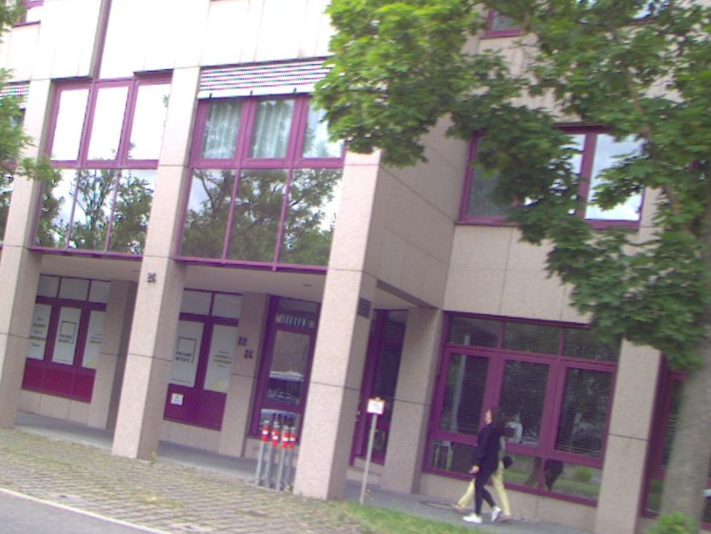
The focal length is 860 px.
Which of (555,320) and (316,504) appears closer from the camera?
(316,504)

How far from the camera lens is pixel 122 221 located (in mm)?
15661

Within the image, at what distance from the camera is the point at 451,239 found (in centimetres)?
1607

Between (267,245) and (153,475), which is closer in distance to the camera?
(153,475)

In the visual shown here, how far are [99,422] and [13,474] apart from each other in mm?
8996

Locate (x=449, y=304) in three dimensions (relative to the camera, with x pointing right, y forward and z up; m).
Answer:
(1.65, 15.96, -0.67)

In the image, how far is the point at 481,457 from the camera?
1308 cm

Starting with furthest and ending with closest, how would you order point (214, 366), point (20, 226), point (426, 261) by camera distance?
point (214, 366) > point (20, 226) > point (426, 261)

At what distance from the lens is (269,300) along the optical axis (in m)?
17.7

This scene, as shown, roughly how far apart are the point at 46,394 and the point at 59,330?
5.12ft

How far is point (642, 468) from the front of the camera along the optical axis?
13820mm

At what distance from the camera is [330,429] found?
41.9 feet

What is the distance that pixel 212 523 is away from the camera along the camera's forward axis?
28.8ft

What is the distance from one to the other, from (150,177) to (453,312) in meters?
5.98

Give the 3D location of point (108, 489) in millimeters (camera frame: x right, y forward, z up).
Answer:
(-3024, 10059, -2592)

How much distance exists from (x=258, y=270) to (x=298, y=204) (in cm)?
152

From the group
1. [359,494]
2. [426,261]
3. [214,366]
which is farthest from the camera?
[214,366]

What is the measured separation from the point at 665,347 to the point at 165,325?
887 centimetres

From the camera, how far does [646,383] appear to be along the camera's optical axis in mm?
14050

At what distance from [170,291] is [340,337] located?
3.58 m

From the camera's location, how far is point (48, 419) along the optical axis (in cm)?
1877

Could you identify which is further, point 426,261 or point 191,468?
point 426,261

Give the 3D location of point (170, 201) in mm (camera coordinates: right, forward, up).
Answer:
(-3247, 14998, 1087)
